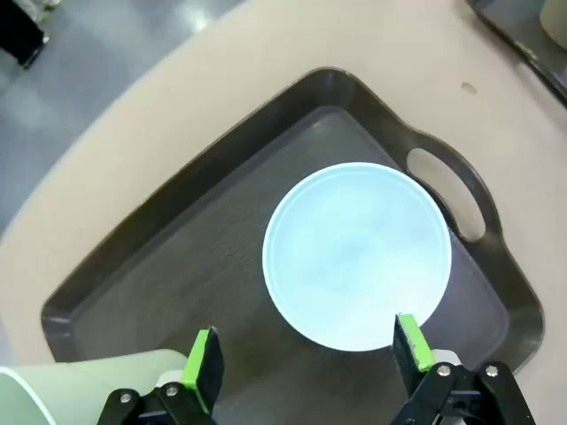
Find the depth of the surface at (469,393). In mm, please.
77
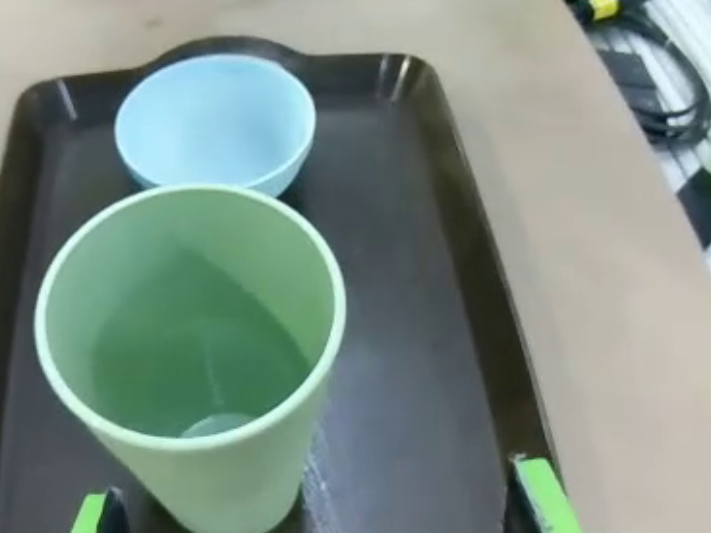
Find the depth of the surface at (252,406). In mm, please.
319
